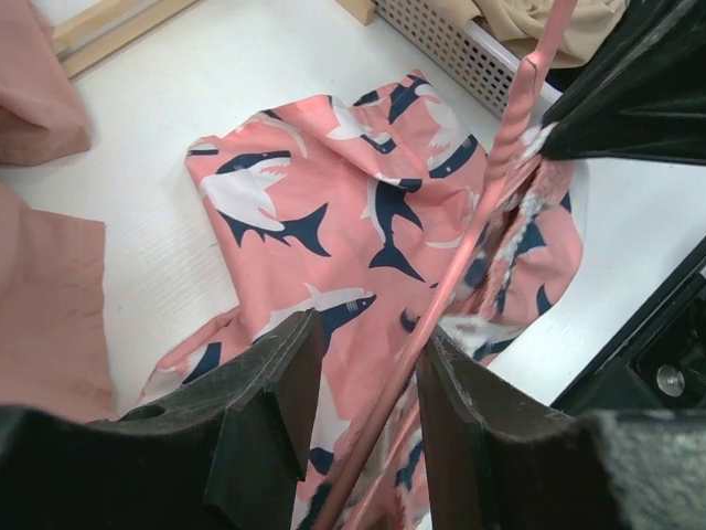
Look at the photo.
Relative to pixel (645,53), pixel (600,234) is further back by 31 centimeters.
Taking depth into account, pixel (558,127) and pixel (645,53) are 4 centimeters apart.
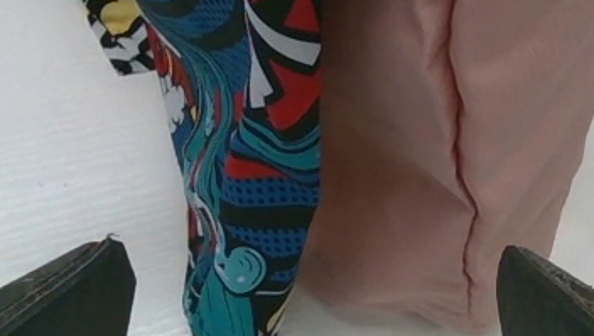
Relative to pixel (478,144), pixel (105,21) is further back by 19 centimeters.
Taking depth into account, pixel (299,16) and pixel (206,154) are 10 centimeters apart.
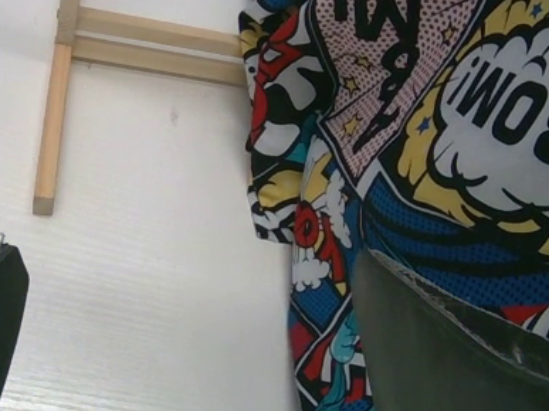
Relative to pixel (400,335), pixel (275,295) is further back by 30 centimeters.
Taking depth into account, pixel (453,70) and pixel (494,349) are 21 centimeters apart.
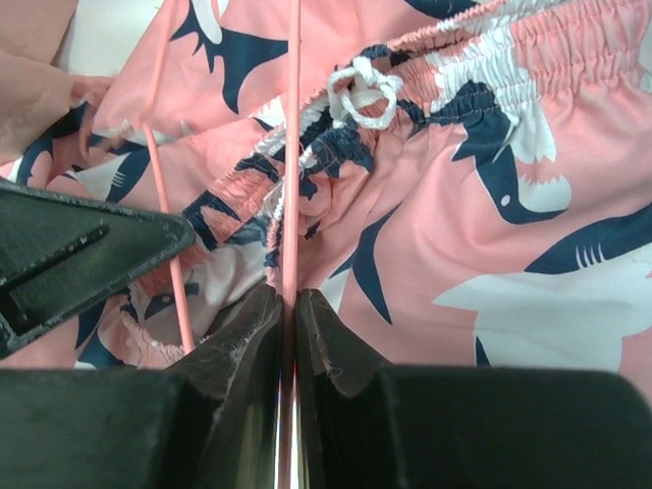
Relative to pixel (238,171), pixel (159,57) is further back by 4 centimeters.
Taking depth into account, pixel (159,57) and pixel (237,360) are 24 centimeters apart.
